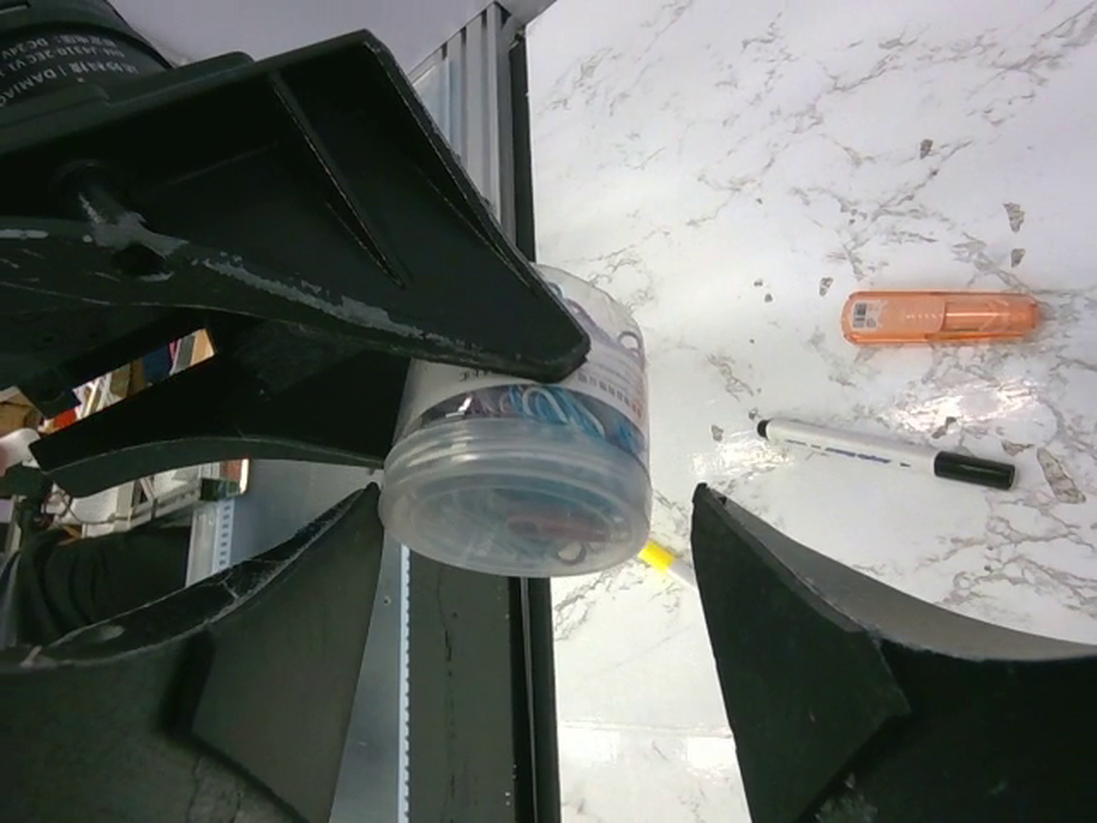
To blur out the orange eraser for privacy, which half of the image can stay sharp, left or right? Format: JSON
Answer: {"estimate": "left"}
Moving the orange eraser away from the photo's centre by pulling: which side is the puller on, right or left? Format: JSON
Answer: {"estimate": "right"}
